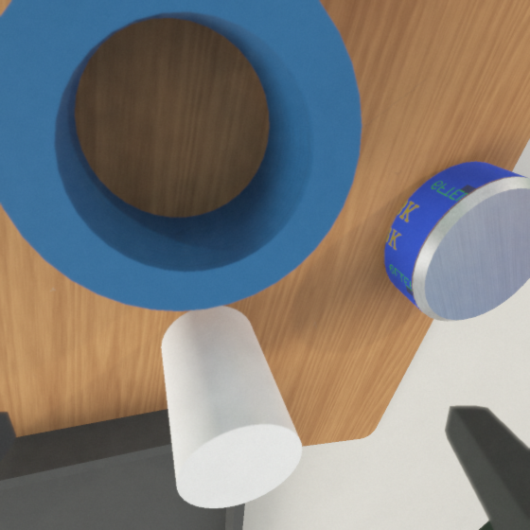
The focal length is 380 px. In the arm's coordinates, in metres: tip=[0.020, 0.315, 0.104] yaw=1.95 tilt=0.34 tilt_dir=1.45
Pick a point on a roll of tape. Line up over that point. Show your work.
Roll of tape: at (177, 246)
Where the gripper would land: (190, 278)
Error right in the image ≈ -0.002 m
Error up in the image ≈ 0.003 m
Image right, in the arm's axes = (cos(yaw), sin(yaw)) = (cos(1.95), sin(1.95)) = (-0.370, 0.929)
Image up, in the arm's axes = (-sin(yaw), cos(yaw)) = (-0.929, -0.370)
Move = error right * image right + error up * image up = -0.002 * (-0.370, 0.929) + 0.003 * (-0.929, -0.370) = (-0.002, -0.003) m
New position = tip + move = (0.020, 0.315) + (-0.002, -0.003) = (0.018, 0.312) m
Distance to move = sqrt((-0.002)^2 + (-0.003)^2) = 0.004 m
Lined up before moving (within 0.02 m)? 0.004 < 0.02, so yes
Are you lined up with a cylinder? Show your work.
Cylinder: at (224, 411)
Where the gripper would land: (190, 278)
Error right in the image ≈ 0.005 m
Error up in the image ≈ -0.050 m
Image right, in the arm's axes = (cos(yaw), sin(yaw)) = (cos(1.95), sin(1.95)) = (-0.370, 0.929)
Image up, in the arm's axes = (-sin(yaw), cos(yaw)) = (-0.929, -0.370)
Move = error right * image right + error up * image up = 0.005 * (-0.370, 0.929) + (-0.050) * (-0.929, -0.370) = (0.045, 0.023) m
New position = tip + move = (0.020, 0.315) + (0.045, 0.023) = (0.065, 0.338) m
Distance to move = sqrt(0.045^2 + 0.023^2) = 0.051 m
Lined up (within 0.02 m)? 0.051 >= 0.02, so no
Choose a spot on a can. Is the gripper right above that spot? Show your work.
Can: at (462, 241)
Where the gripper would land: (190, 278)
Error right in the image ≈ 0.131 m
Error up in the image ≈ -0.015 m (as if seen from straight overhead; perspective puts the point's pixel above the landing spot)
Image right, in the arm's axes = (cos(yaw), sin(yaw)) = (cos(1.95), sin(1.95)) = (-0.370, 0.929)
Image up, in the arm's axes = (-sin(yaw), cos(yaw)) = (-0.929, -0.370)
Move = error right * image right + error up * image up = 0.131 * (-0.370, 0.929) + (-0.015) * (-0.929, -0.370) = (-0.035, 0.127) m
New position = tip + move = (0.020, 0.315) + (-0.035, 0.127) = (-0.015, 0.442) m
Distance to move = sqrt((-0.035)^2 + 0.127^2) = 0.132 m
Lined up (within 0.02 m)? 0.132 >= 0.02, so no
